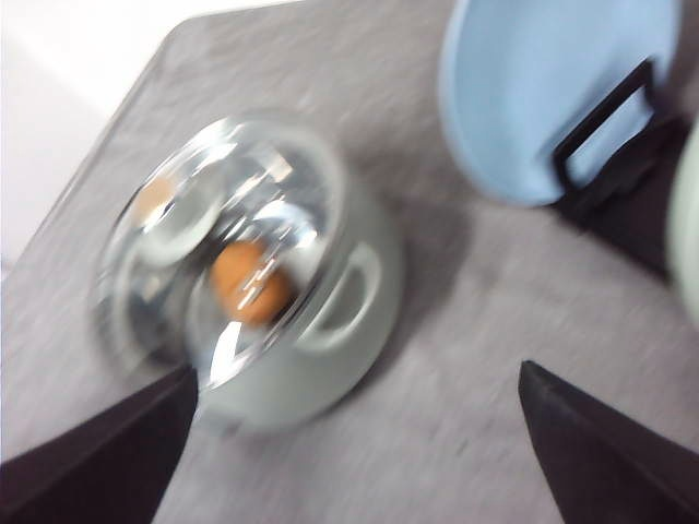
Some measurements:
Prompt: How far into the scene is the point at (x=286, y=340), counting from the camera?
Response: approx. 32.3 cm

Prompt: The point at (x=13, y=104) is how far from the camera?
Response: approx. 128.4 cm

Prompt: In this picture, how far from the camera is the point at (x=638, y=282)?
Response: approx. 36.7 cm

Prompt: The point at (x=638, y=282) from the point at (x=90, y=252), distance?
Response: approx. 68.2 cm

